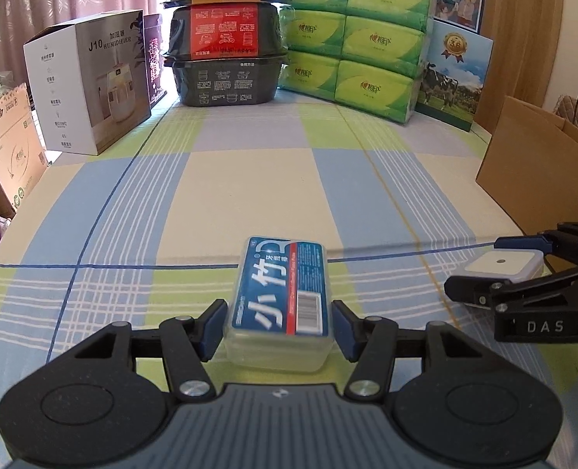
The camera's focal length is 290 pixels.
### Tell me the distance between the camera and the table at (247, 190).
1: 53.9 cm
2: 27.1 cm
2

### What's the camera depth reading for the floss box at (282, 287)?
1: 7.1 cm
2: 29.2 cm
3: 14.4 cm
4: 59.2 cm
3

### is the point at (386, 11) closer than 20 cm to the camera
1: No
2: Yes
1

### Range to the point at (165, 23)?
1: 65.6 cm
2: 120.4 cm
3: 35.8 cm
3

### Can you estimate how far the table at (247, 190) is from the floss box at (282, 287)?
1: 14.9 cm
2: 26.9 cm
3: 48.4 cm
1

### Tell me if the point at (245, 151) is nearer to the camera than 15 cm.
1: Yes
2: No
2

